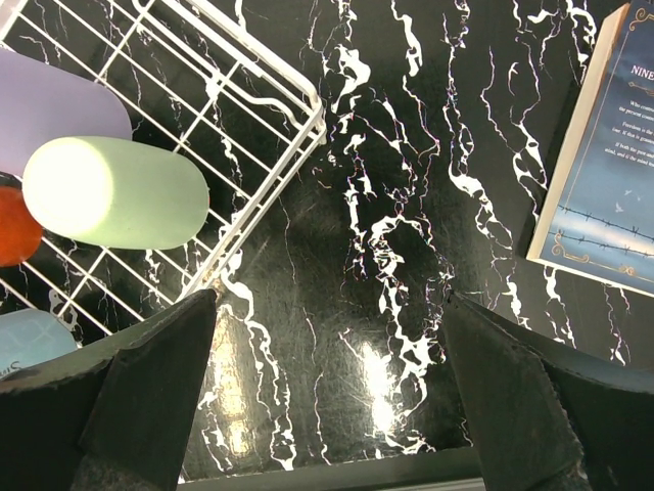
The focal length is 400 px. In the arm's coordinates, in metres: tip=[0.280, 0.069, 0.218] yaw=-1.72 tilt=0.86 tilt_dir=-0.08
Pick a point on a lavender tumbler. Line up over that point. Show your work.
Lavender tumbler: pixel (48, 102)
Going straight down, the gripper lands at: (349, 268)
Gap right in the image ≈ -0.182 m
Gap up in the image ≈ 0.111 m
Image right, in the arm's axes = (cos(yaw), sin(yaw)) = (cos(-1.72), sin(-1.72)) = (-0.149, -0.989)
Image up, in the arm's axes = (-sin(yaw), cos(yaw)) = (0.989, -0.149)
Move = gap right × image right + gap up × image up = -0.182 × (-0.149, -0.989) + 0.111 × (0.989, -0.149) = (0.137, 0.163) m
Target = tip + move = (0.280, 0.069) + (0.137, 0.163) = (0.417, 0.232) m
Distance to move = √(0.137² + 0.163²) = 0.213 m
Lined up to begin with (within 0.02 m)? 0.213 ≥ 0.02, so no
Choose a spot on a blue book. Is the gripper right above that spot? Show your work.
Blue book: pixel (594, 232)
Going straight down, the gripper lands at: (349, 268)
Gap right in the image ≈ 0.198 m
Gap up in the image ≈ 0.029 m
Image right, in the arm's axes = (cos(yaw), sin(yaw)) = (cos(-1.72), sin(-1.72)) = (-0.149, -0.989)
Image up, in the arm's axes = (-sin(yaw), cos(yaw)) = (0.989, -0.149)
Move = gap right × image right + gap up × image up = 0.198 × (-0.149, -0.989) + 0.029 × (0.989, -0.149) = (-0.001, -0.200) m
Target = tip + move = (0.280, 0.069) + (-0.001, -0.200) = (0.279, -0.131) m
Distance to move = √((-0.001)² + (-0.200)²) = 0.200 m
Lined up (within 0.02 m)? 0.200 ≥ 0.02, so no
